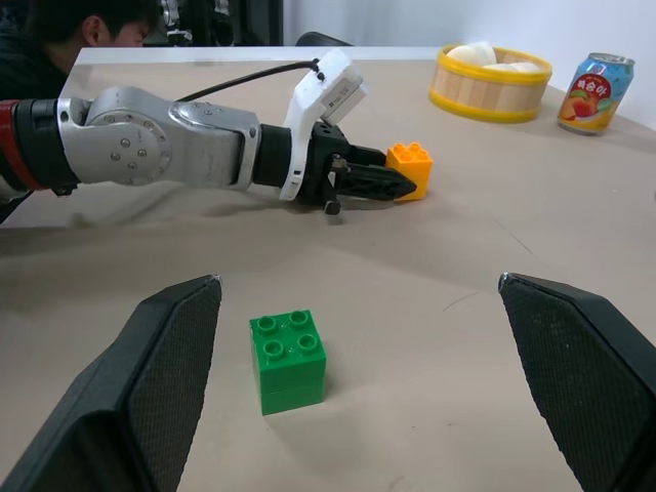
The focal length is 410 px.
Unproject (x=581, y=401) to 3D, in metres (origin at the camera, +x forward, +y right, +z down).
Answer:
(0.072, 0.047, 0.028)

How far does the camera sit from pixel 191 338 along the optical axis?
0.081 meters

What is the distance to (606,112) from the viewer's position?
1.781ft

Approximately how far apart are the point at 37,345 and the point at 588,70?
664 millimetres

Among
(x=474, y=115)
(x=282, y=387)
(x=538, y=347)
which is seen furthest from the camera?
(x=474, y=115)

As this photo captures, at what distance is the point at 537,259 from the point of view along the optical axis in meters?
0.324

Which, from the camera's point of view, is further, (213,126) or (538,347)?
(213,126)

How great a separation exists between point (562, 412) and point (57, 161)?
299 millimetres

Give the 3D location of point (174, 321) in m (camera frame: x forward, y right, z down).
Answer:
(0.073, -0.027, 0.014)

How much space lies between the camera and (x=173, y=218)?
32.0 centimetres

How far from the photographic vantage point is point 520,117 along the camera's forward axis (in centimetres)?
58.3

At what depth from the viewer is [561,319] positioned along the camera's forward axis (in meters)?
0.078

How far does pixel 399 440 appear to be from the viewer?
19.8 cm

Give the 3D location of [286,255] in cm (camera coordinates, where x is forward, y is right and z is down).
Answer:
(29.8, -2.7, 0.7)

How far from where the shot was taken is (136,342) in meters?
0.066

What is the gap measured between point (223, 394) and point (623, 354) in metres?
0.186

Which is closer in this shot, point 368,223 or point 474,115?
point 368,223

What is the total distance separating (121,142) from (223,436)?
19.0 cm

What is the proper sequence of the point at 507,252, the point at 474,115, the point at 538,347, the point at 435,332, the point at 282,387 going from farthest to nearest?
the point at 474,115 → the point at 507,252 → the point at 435,332 → the point at 282,387 → the point at 538,347

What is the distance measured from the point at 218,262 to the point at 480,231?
0.220 m

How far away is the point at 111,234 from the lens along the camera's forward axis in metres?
0.297

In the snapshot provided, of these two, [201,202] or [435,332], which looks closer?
[435,332]

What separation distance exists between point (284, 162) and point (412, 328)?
0.155 m
